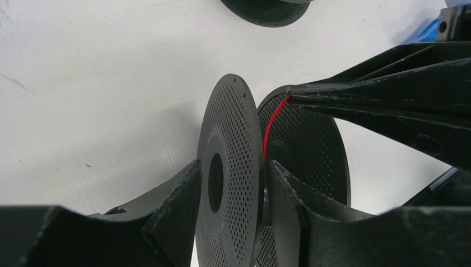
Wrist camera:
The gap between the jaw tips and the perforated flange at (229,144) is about three centimetres.
